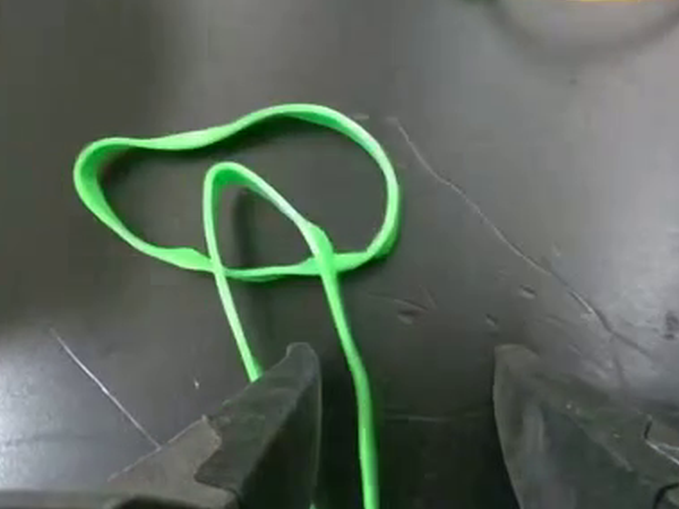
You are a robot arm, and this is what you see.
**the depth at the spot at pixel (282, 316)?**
123 mm

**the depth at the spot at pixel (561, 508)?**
76 mm

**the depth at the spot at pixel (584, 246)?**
109 mm

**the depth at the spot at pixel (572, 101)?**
114 mm

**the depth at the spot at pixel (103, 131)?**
142 mm

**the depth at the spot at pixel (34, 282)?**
140 mm

